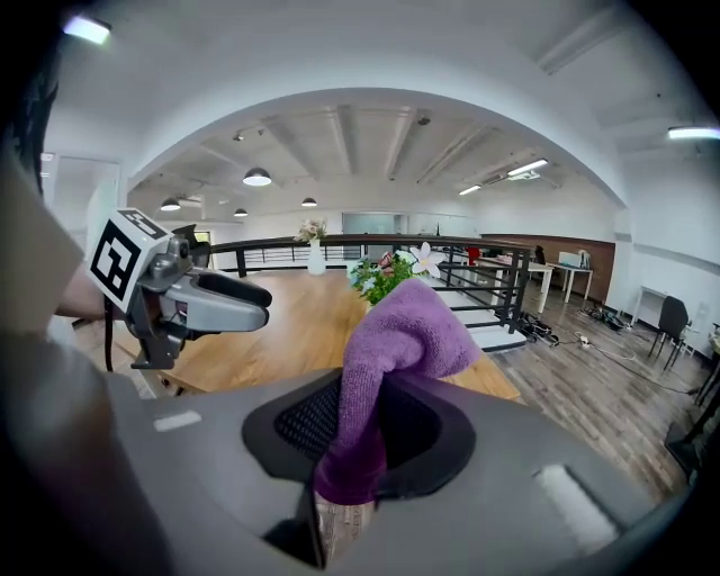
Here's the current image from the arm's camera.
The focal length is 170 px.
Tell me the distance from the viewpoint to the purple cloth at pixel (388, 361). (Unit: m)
0.095
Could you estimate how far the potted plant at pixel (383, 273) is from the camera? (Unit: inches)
12.7
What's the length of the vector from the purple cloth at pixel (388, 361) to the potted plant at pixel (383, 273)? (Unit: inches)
9.4
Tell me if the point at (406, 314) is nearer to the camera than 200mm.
Yes
